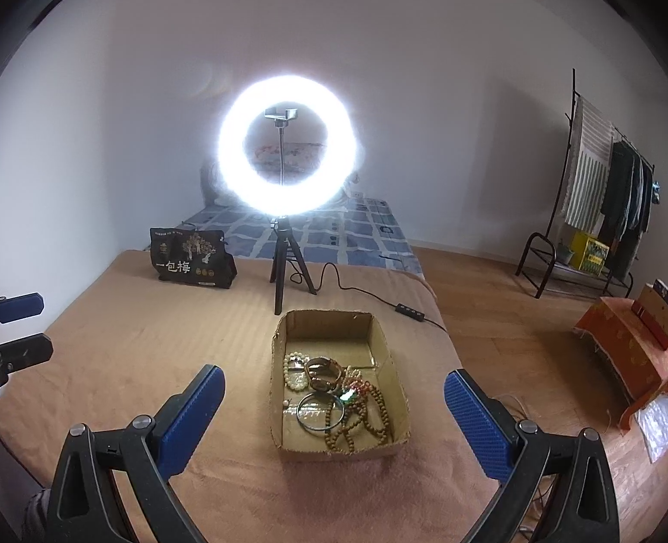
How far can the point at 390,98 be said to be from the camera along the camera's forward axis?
4.631ft

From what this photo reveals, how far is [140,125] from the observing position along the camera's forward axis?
2.102 ft

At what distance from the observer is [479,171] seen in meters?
1.59

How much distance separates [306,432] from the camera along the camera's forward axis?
1.039 ft

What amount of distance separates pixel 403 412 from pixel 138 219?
3.288ft

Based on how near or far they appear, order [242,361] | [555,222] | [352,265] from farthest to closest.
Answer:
[555,222], [352,265], [242,361]

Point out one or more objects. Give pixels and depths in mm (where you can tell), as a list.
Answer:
- brown bracelet (324, 372)
- metal bangle (319, 413)
- lit ring light (287, 147)
- blue checked mattress (352, 231): 1092 mm
- clothes rack (602, 192)
- green pendant (346, 394): 374 mm

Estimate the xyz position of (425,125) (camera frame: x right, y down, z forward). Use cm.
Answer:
(59.6, -96.8, 148.1)

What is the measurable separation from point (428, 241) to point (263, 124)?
1401mm

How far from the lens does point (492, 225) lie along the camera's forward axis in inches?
69.67

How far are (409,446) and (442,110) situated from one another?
1.82 meters

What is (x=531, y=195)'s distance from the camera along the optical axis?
5.266ft

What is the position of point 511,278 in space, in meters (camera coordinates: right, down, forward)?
(1.279, 0.032, 1.614)

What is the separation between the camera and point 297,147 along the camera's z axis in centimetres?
121.0

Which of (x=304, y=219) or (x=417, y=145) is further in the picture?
(x=417, y=145)

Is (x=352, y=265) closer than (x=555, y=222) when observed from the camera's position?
Yes

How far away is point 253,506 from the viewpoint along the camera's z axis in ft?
0.70

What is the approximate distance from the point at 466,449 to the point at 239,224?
1.06m
